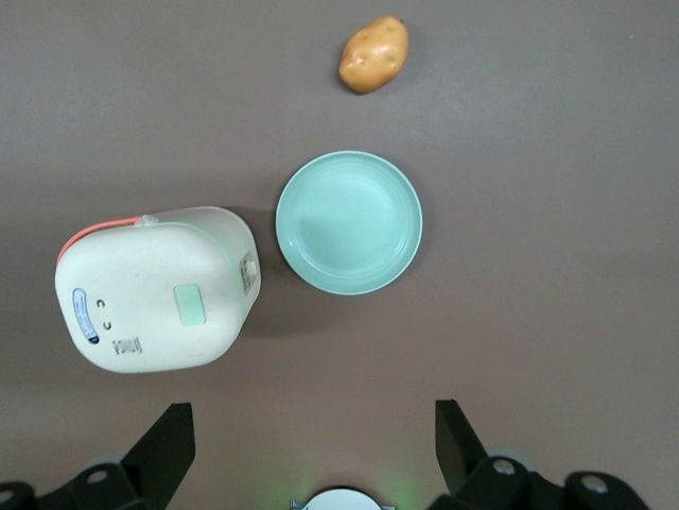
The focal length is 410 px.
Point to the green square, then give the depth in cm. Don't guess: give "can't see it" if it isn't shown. (191, 304), 41.9 cm
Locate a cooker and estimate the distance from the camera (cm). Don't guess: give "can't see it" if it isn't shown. (159, 289), 41.5 cm
